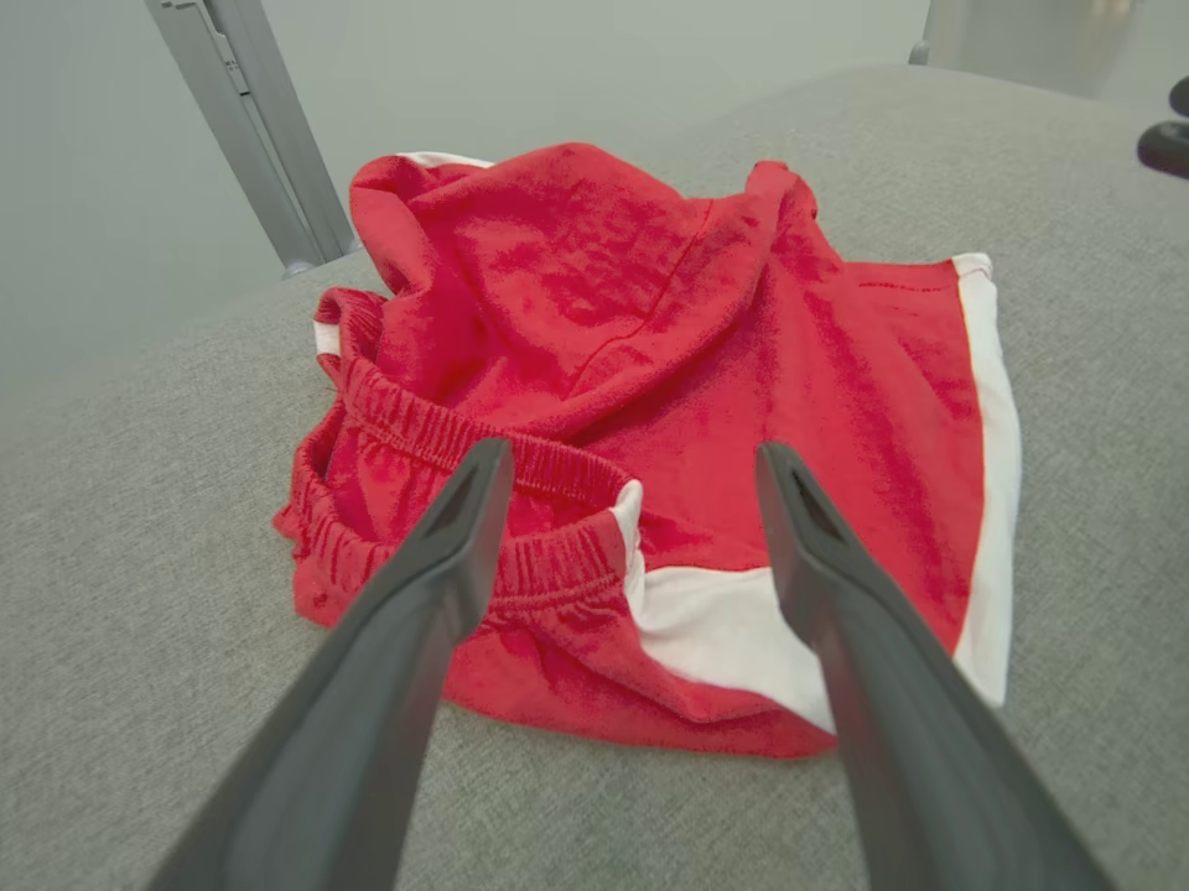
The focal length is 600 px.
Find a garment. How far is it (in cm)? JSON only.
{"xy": [614, 286], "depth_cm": 21.9}
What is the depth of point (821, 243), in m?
0.251
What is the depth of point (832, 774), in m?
0.143
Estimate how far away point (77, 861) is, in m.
0.136
